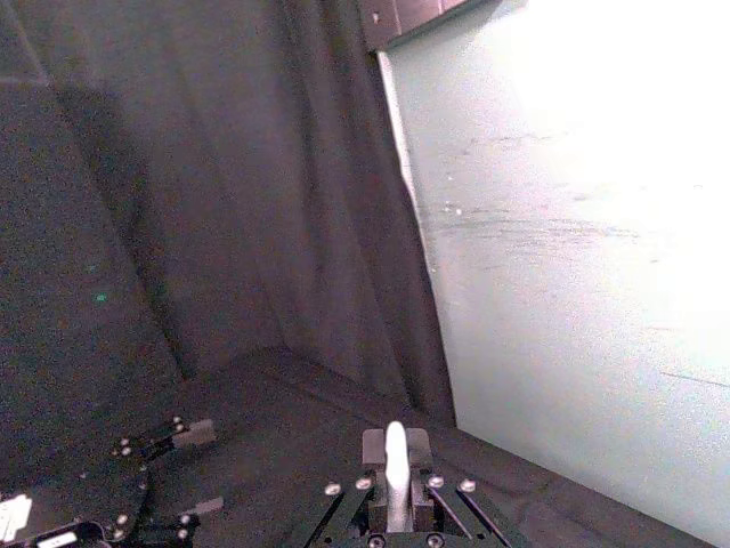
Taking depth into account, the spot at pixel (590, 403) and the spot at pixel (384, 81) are 645mm apart.
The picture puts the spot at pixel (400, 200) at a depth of 832mm.
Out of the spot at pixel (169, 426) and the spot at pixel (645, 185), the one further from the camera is the spot at pixel (645, 185).
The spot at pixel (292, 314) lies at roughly 877mm from the camera.
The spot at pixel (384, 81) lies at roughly 801mm from the camera.
